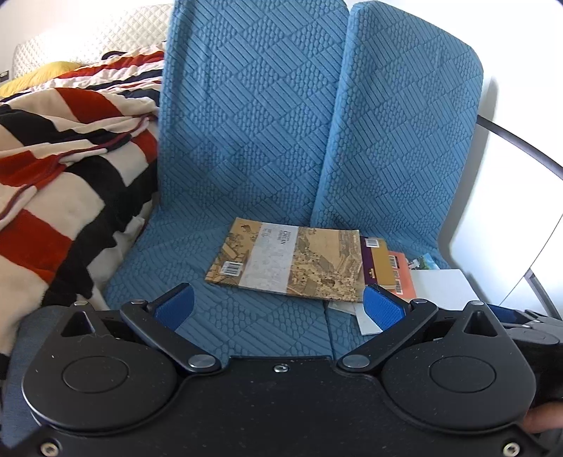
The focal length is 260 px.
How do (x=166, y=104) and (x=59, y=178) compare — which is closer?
(x=59, y=178)

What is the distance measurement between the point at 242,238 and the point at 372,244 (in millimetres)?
258

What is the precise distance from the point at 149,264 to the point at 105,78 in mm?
1013

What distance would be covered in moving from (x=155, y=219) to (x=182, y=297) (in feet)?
1.60

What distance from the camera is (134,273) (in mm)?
414

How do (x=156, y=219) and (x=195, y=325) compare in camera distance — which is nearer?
(x=195, y=325)

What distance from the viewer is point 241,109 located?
1.608 feet

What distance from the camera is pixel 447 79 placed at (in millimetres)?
442

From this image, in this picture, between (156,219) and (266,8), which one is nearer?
(266,8)

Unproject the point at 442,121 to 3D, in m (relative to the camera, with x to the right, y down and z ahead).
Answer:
(0.357, -0.231, 0.489)

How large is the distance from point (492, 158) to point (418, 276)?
1.268ft

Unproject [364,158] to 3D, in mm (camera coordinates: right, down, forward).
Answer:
(168, -137, 524)

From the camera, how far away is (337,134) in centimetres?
48.7

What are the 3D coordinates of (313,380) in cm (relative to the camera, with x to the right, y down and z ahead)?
(0.7, 3.7, 5.4)

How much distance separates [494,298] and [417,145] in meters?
0.42

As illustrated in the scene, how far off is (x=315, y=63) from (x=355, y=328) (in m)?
0.48

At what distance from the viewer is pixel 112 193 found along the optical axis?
1.335 feet

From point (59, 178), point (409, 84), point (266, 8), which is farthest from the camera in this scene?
point (409, 84)

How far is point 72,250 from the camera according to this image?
280mm

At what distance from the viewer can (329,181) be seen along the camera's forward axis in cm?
53.7

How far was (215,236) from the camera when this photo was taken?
21.00 inches

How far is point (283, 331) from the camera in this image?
1.214 ft

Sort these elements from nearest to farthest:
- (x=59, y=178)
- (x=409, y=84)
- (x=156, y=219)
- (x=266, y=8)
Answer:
1. (x=59, y=178)
2. (x=266, y=8)
3. (x=409, y=84)
4. (x=156, y=219)
